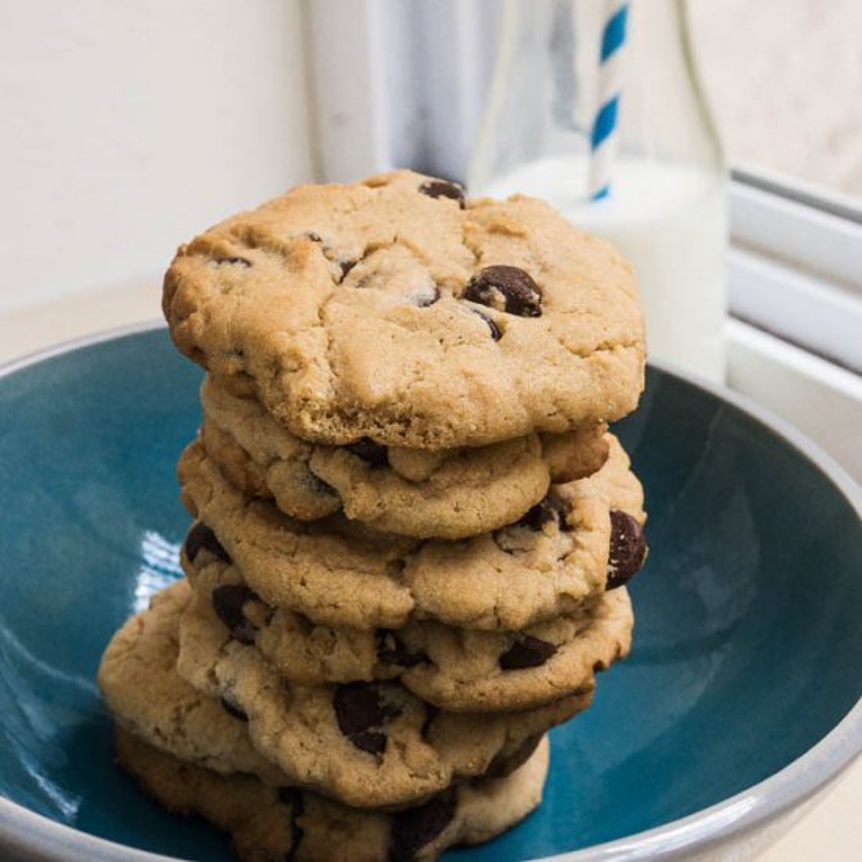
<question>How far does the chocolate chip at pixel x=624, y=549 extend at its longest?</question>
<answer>1.2 cm</answer>
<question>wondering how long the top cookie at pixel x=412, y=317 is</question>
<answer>7.2 cm</answer>
